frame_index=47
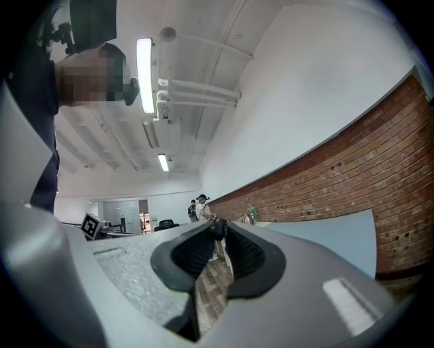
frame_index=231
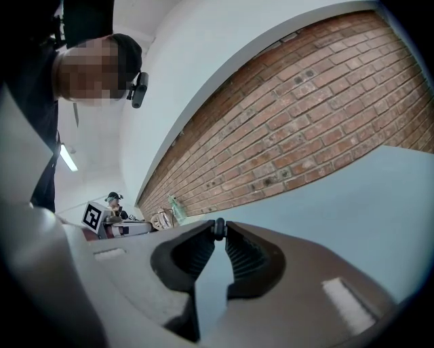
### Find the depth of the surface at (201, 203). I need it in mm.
849 millimetres.

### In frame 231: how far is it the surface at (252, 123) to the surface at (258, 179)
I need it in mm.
296 millimetres.

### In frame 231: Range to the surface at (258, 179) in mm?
535 millimetres.

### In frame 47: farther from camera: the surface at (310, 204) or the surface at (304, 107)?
The surface at (310, 204).

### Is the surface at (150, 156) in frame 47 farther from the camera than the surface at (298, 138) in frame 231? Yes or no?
Yes.

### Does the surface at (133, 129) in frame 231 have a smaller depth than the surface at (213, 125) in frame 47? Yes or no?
Yes.

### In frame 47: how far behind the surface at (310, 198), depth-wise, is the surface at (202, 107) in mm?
1138 millimetres.

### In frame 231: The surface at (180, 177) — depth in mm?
922 millimetres.

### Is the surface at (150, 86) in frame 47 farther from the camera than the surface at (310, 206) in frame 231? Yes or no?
Yes.

